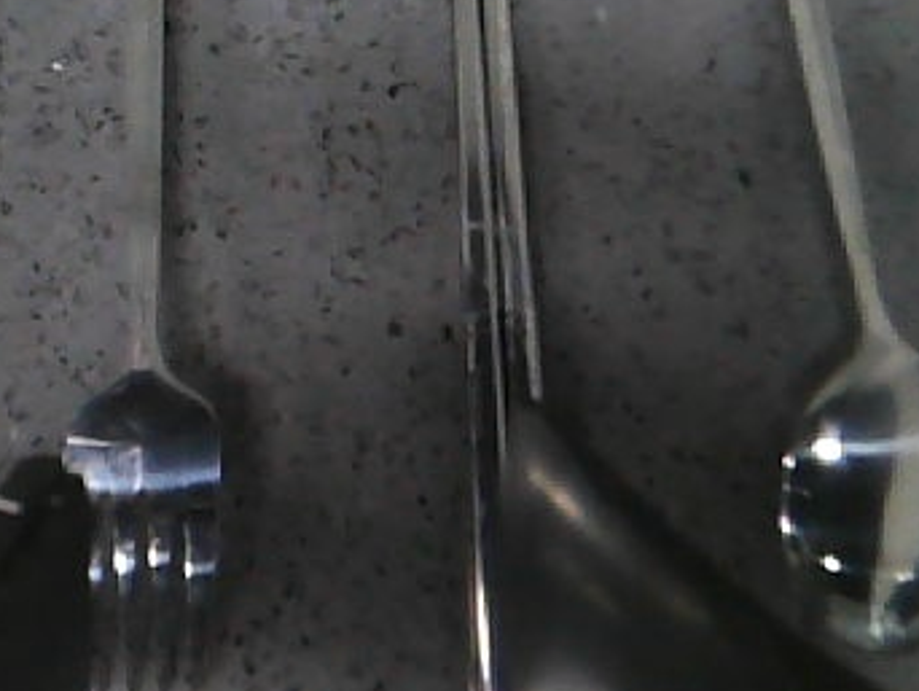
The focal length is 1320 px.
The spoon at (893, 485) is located 14.3 cm from the end effector's fingertips.
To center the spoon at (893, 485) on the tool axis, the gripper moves 9.7 cm right and 5.2 cm down.
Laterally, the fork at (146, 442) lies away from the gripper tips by 2.4 cm left.
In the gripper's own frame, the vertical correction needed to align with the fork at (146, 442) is 3.9 cm down.
